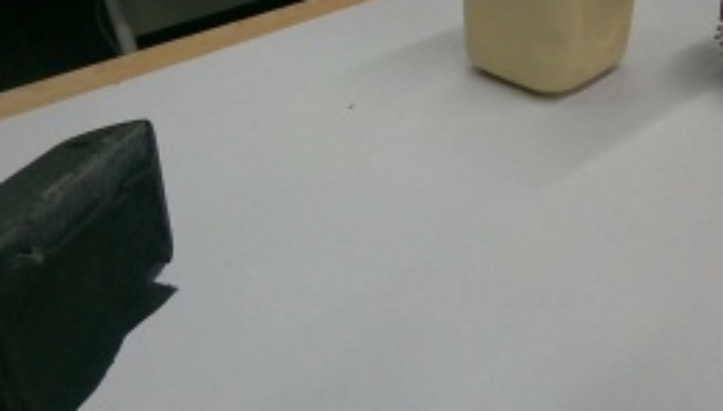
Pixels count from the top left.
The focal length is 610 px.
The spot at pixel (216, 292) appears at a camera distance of 0.25 meters.
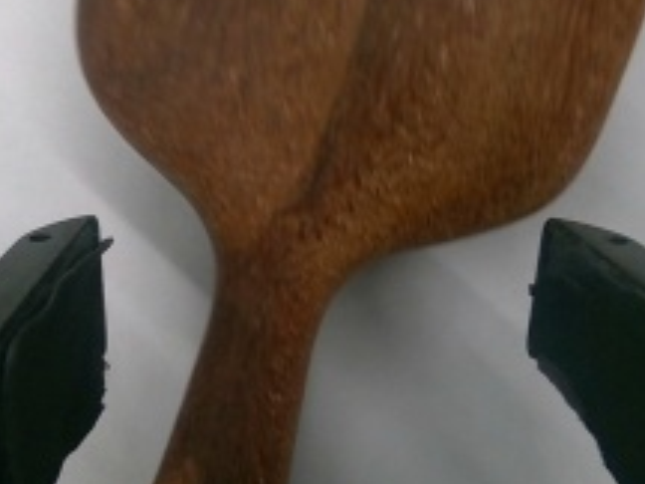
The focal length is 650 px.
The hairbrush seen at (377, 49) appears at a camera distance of 0.09 meters.
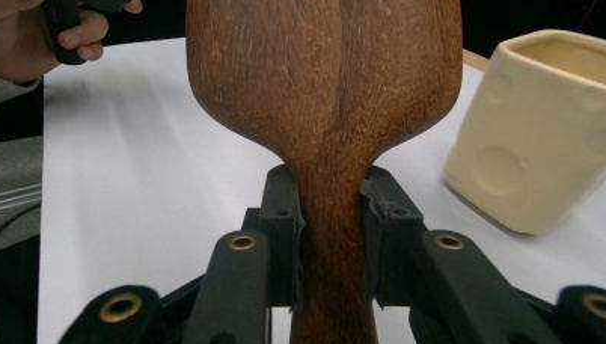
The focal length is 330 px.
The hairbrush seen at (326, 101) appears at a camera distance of 0.09 meters.
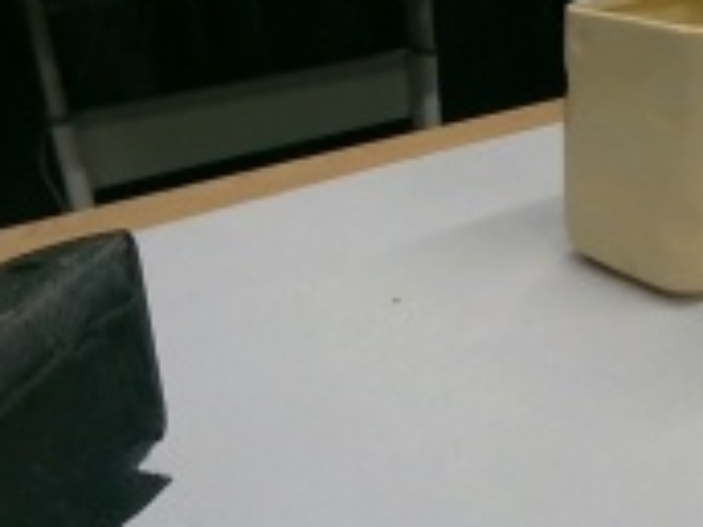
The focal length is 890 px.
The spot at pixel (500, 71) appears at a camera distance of 2.49 meters.
